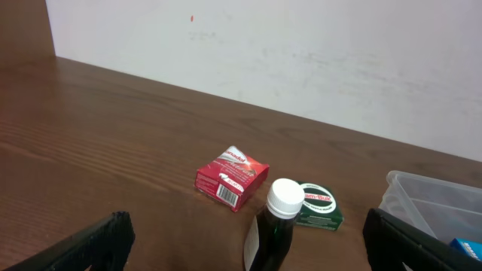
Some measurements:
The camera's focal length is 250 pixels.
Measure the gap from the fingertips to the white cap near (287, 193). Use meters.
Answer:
around 0.116 m
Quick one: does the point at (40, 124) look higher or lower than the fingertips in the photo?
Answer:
higher
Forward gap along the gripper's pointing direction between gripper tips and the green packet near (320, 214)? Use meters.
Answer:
around 0.167 m
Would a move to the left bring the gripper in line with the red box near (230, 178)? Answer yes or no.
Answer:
yes
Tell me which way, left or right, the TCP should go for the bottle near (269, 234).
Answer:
right
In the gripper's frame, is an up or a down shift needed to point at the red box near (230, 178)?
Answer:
down
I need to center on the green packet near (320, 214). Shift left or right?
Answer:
right
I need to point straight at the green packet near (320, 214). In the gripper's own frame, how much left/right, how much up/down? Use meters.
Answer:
0.100 m to the right, 0.157 m down
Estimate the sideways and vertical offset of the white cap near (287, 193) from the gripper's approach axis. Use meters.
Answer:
0.037 m to the right, 0.060 m down
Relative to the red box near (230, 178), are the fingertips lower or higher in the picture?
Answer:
lower
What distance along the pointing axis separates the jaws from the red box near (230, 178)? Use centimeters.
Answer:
around 19.1 cm
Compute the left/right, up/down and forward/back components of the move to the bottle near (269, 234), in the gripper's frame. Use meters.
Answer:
0.024 m to the right, 0.100 m down, 0.084 m forward
